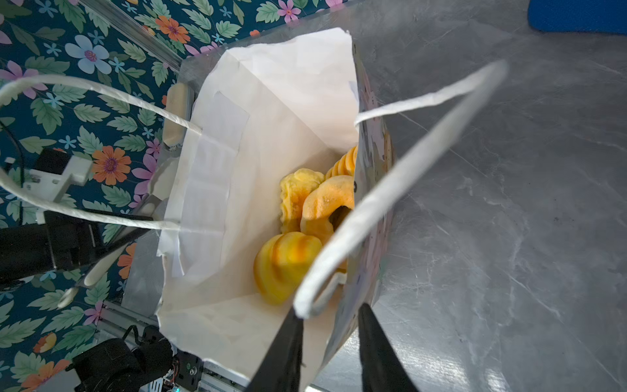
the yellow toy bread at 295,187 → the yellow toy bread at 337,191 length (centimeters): 5.6
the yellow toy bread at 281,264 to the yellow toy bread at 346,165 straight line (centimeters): 13.7
